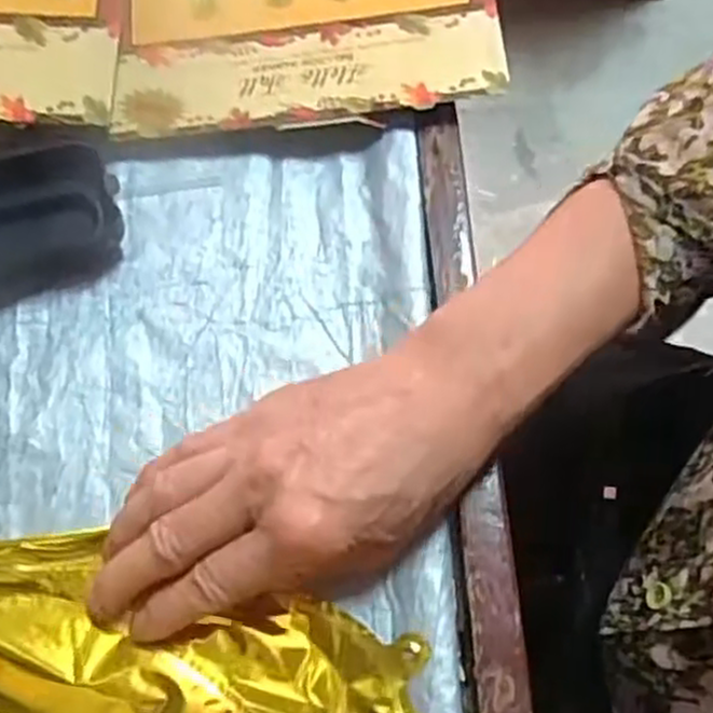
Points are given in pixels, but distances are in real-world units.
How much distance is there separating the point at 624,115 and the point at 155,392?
1277 mm

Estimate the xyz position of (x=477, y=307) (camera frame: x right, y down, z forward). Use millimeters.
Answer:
(47, -18, 317)

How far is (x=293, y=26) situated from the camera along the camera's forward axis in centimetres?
42.0

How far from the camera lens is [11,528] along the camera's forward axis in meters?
0.338

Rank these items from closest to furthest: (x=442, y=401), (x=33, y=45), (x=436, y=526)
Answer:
(x=442, y=401)
(x=436, y=526)
(x=33, y=45)

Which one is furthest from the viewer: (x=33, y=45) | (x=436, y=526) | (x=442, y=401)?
(x=33, y=45)

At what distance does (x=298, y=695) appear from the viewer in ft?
1.019

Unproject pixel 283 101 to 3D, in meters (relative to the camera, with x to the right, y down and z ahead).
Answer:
(-0.035, -0.121, 0.403)

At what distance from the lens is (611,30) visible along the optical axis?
1.453 metres

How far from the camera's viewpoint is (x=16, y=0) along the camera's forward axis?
405mm

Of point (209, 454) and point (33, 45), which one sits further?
point (33, 45)

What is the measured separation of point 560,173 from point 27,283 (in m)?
1.089

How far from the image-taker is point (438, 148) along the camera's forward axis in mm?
399

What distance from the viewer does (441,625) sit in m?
0.316

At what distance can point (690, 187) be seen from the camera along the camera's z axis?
313mm

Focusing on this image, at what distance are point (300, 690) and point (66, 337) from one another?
18.9cm

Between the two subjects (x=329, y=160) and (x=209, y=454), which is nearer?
(x=209, y=454)

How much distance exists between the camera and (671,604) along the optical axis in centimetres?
31.1

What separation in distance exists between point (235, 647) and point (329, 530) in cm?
7.9

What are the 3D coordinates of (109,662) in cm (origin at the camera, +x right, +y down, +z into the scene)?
(-9.9, 12.3, 31.5)

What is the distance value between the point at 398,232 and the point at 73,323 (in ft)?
0.511

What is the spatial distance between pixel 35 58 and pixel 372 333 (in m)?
0.206

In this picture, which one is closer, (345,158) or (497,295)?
(497,295)
